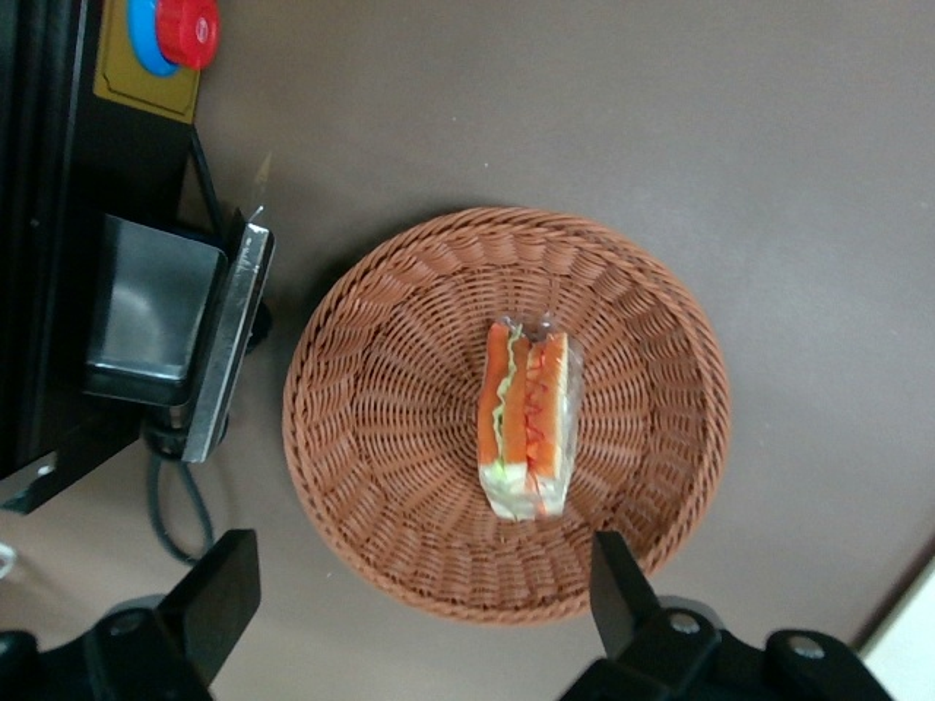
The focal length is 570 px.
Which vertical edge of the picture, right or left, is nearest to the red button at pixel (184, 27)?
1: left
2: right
1
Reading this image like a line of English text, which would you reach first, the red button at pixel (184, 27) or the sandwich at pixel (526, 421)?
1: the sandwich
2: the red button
2
